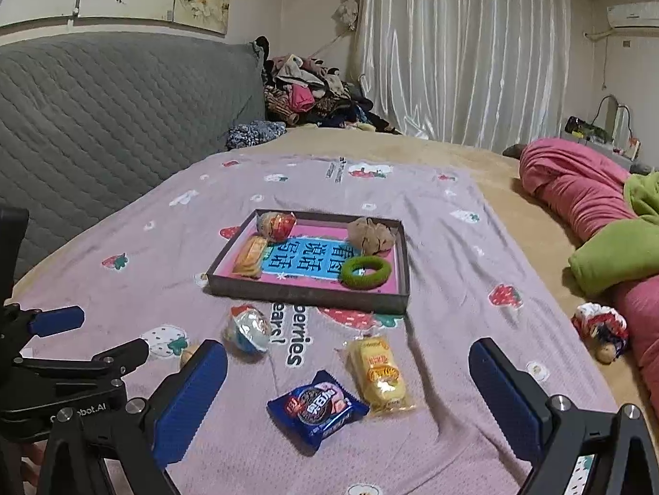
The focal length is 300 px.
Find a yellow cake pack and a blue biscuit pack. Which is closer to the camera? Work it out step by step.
Yellow cake pack: pixel (377, 370), depth ≈ 28.6 cm
Blue biscuit pack: pixel (317, 406), depth ≈ 24.8 cm
Depths: 24.8 < 28.6
Closer to the camera: blue biscuit pack
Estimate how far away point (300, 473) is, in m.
0.203
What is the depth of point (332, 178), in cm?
84.8
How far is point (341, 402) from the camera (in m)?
0.253
